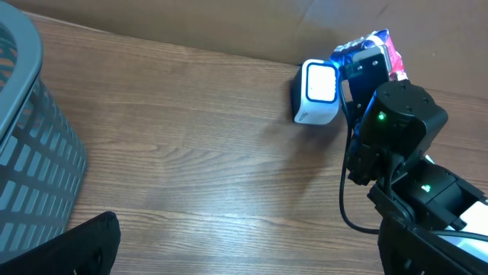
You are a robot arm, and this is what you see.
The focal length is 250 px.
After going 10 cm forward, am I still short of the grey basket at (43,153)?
Yes.
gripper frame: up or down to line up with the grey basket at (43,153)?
Down.
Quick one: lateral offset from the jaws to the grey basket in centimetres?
Left by 23.6 cm.
